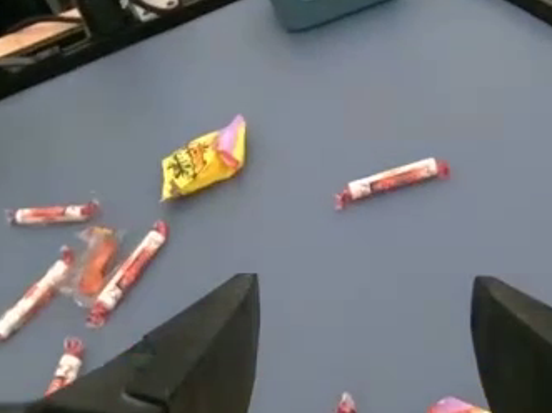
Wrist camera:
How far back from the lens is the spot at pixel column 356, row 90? 464 millimeters.
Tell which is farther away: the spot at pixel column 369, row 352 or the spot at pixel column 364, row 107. The spot at pixel column 364, row 107.
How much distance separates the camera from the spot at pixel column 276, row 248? 368 millimeters.
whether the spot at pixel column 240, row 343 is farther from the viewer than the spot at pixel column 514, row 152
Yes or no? No.
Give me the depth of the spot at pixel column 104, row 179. 473 millimeters.
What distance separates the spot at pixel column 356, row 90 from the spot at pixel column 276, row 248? 175 millimeters.
